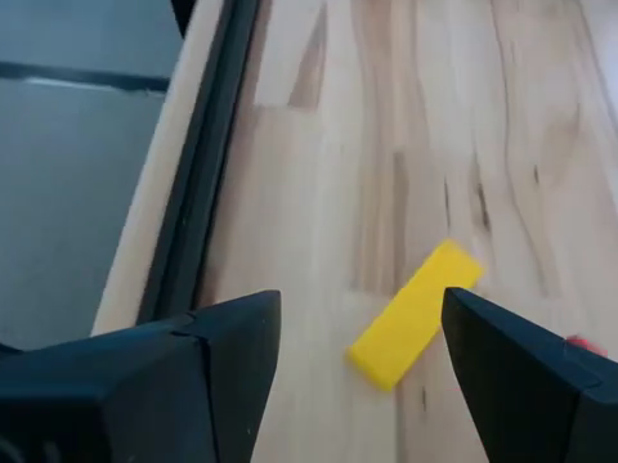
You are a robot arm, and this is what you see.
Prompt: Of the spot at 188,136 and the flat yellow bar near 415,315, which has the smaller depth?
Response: the flat yellow bar near 415,315

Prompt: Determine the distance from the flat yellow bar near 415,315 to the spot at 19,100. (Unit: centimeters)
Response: around 158.6 centimeters

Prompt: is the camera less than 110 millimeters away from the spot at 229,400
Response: yes

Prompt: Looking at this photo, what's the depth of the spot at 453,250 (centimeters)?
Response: around 20.1 centimeters

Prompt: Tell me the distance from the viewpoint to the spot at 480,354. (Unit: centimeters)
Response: around 8.4 centimeters

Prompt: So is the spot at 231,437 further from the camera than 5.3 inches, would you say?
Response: no

